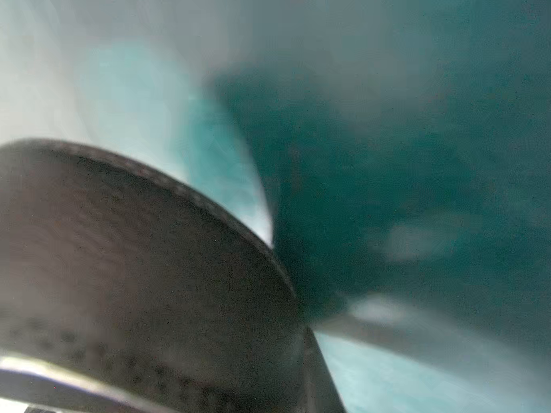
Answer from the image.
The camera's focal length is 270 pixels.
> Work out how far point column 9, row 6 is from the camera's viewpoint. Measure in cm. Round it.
Approximately 10 cm
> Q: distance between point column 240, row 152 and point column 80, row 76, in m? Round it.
Approximately 0.08 m
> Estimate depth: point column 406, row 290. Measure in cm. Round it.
Approximately 7 cm
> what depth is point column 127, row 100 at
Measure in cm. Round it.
Approximately 9 cm
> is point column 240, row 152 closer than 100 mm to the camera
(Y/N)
Y
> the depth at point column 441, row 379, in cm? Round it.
Approximately 8 cm
